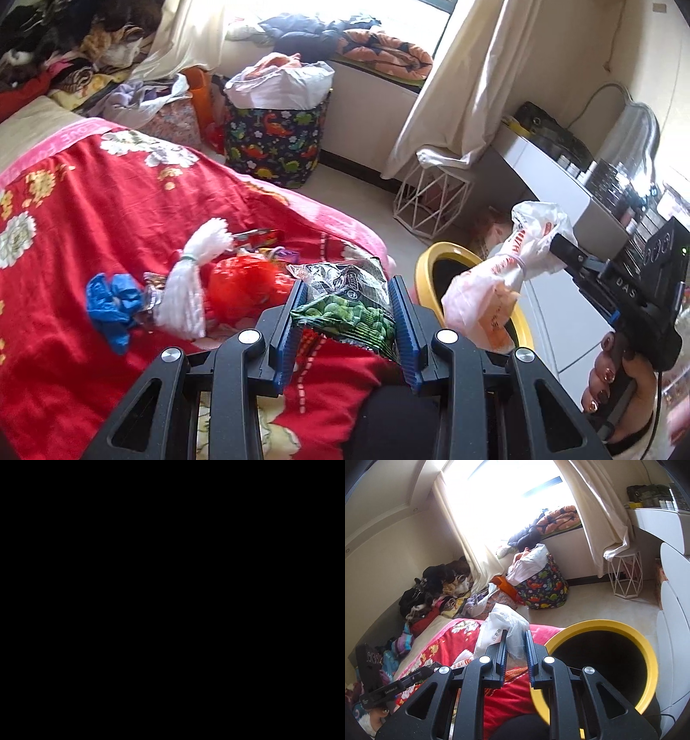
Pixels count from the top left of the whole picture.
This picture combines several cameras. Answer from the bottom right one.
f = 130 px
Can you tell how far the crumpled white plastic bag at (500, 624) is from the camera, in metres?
approximately 0.108 m
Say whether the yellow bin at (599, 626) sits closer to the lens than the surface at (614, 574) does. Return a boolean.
true
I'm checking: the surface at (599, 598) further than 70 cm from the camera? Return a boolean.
true
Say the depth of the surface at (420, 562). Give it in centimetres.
approximately 198.6 cm
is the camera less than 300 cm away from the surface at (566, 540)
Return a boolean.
true
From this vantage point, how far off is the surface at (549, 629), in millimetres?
approximately 430 mm
